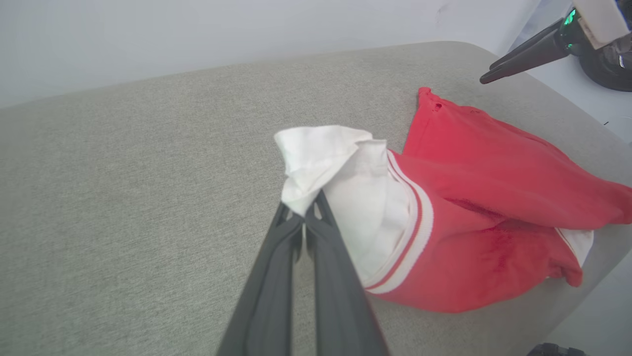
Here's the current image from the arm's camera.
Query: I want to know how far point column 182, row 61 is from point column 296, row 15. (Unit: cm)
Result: 28 cm
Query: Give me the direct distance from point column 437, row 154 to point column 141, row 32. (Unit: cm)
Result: 58 cm
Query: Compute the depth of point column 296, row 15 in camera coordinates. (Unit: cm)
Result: 56 cm
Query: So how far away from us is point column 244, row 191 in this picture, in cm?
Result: 25 cm
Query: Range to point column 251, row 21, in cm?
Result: 53 cm
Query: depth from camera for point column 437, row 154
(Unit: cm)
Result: 30 cm
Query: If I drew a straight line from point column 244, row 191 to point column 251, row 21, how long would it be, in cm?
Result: 46 cm
